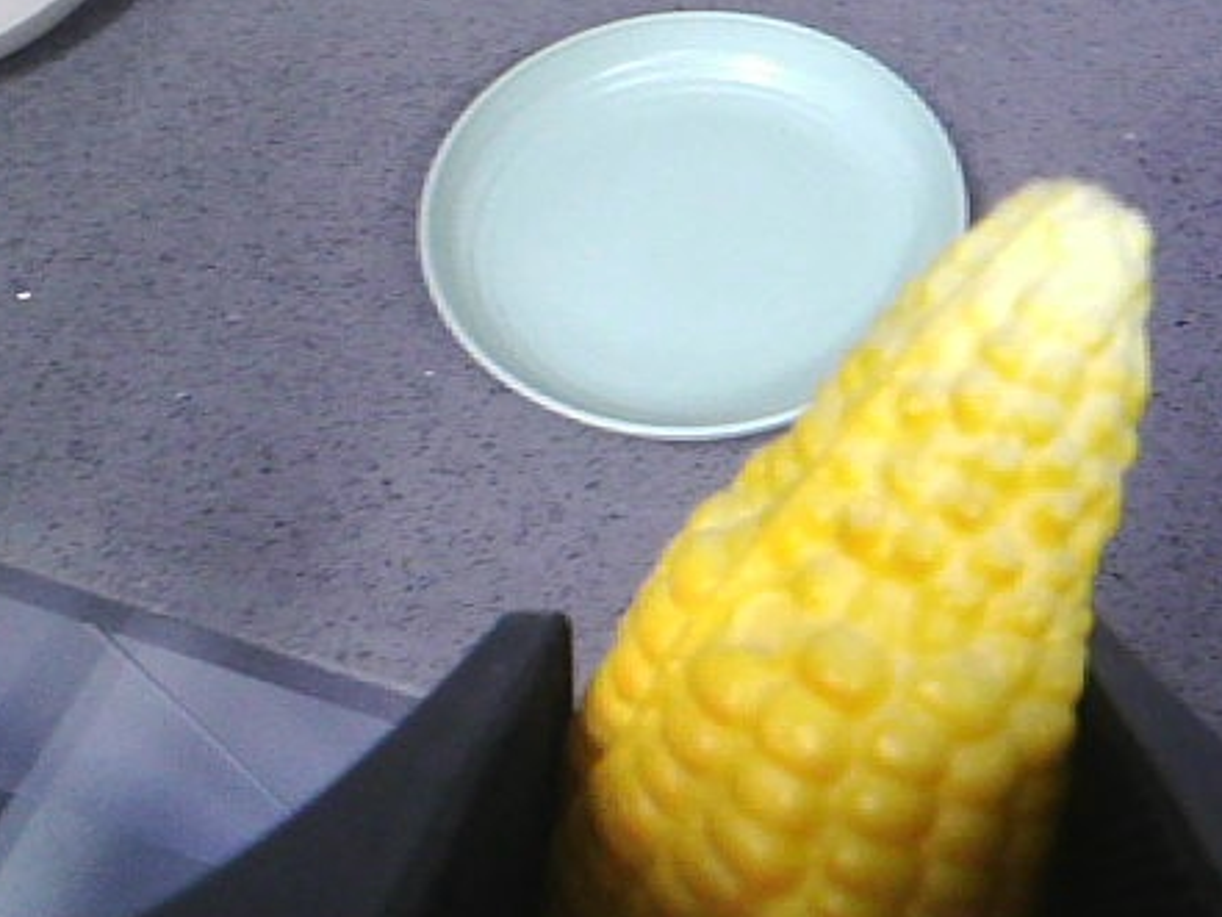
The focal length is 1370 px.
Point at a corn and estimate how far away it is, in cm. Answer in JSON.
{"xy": [821, 735], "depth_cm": 9.3}
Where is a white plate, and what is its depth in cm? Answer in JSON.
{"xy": [680, 209], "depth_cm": 52.2}
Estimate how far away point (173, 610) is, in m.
0.441
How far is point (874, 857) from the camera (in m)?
0.094
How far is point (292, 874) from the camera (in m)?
0.076
